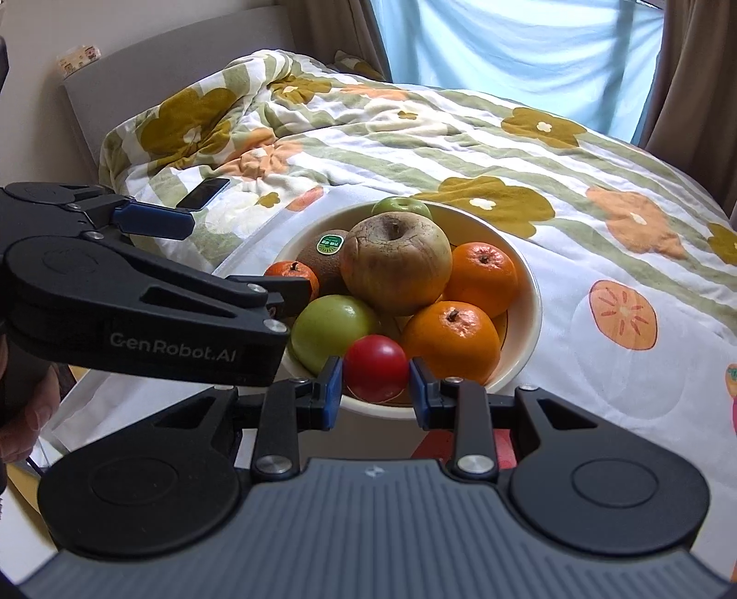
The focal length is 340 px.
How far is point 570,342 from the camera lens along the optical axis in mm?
239

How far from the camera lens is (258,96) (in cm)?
91.7

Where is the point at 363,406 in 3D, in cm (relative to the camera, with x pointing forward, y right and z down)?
(17.8, -0.5, 6.7)

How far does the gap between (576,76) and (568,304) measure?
1367 mm

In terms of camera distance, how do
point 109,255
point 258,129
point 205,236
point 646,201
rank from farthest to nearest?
1. point 258,129
2. point 646,201
3. point 205,236
4. point 109,255

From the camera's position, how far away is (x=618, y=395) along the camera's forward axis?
0.204m

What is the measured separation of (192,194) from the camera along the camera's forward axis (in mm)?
728

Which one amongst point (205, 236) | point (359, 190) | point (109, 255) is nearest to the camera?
point (109, 255)

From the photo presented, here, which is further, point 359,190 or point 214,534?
point 359,190

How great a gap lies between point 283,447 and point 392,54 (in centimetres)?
175.3

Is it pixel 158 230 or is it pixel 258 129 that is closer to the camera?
pixel 158 230

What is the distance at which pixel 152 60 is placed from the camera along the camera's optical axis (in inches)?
31.14

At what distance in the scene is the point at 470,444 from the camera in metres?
0.065

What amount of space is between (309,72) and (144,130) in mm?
770

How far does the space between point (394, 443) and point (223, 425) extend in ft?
0.493

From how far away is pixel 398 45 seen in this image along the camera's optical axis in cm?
134.3

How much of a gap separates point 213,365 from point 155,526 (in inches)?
2.07

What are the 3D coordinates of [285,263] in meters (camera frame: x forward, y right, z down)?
(0.225, -0.059, -0.013)

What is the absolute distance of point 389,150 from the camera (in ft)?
2.769

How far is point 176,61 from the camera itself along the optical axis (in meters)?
0.870

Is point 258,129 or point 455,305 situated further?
point 258,129

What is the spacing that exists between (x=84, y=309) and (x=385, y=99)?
1.127m

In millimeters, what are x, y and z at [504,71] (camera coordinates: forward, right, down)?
(1205, 570, -921)
